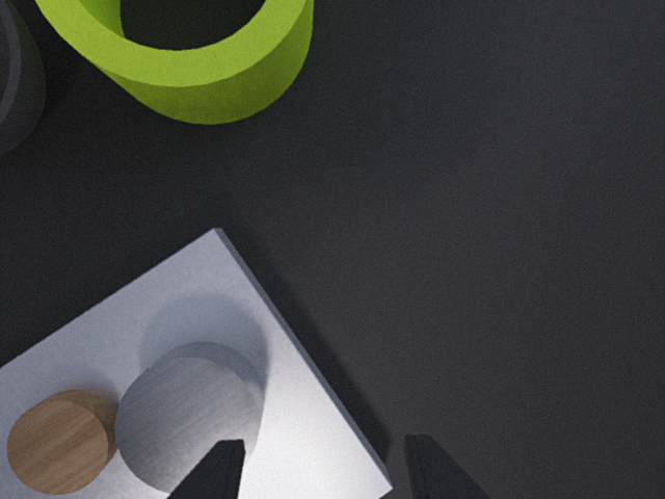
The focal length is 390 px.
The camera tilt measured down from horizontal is 85 deg.
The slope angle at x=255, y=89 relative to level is 90 deg.
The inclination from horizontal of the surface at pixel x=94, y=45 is 0 deg.
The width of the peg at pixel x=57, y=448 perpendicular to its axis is 3.9 centimeters.
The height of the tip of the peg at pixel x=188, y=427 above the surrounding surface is 2.2 centimeters.
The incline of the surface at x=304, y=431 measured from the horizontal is 0 deg.
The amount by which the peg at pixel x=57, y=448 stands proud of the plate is 1.1 centimeters.
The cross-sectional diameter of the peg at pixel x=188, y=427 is 5.4 centimeters.
